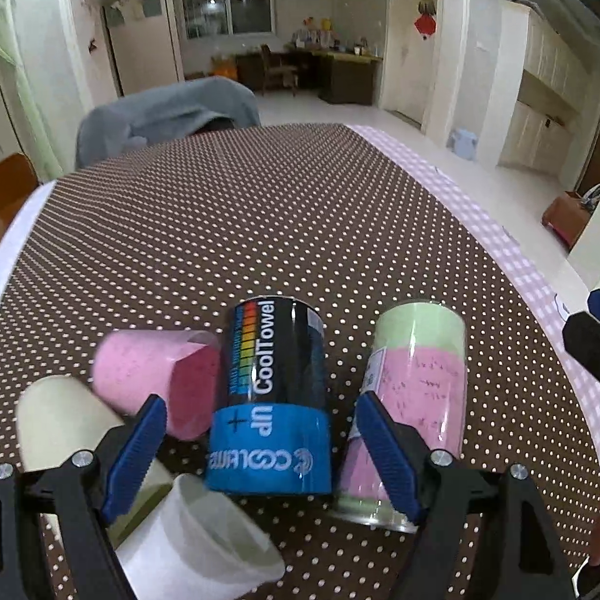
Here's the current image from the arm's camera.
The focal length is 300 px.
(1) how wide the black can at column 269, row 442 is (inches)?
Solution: approx. 2 inches
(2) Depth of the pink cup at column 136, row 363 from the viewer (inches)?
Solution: approx. 6 inches
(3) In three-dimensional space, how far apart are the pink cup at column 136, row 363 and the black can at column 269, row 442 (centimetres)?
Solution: approx. 9 centimetres
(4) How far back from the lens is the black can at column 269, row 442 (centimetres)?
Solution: approx. 13 centimetres
